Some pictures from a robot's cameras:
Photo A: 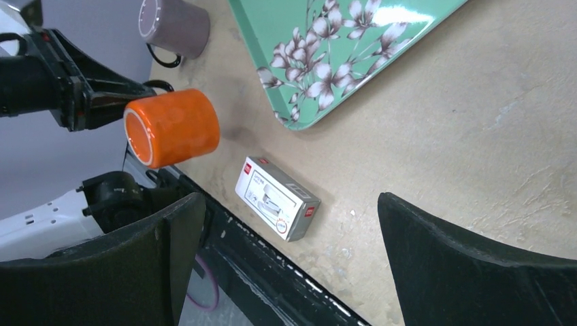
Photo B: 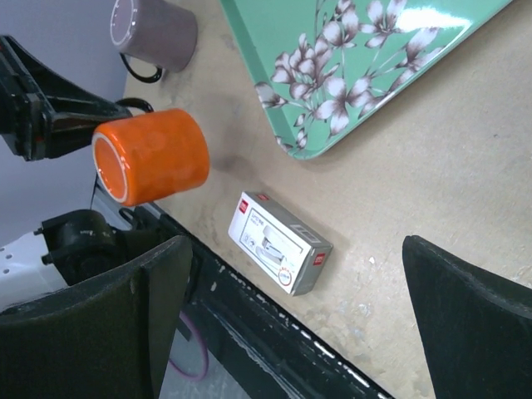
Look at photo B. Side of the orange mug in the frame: left.
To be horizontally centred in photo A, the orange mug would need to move right.
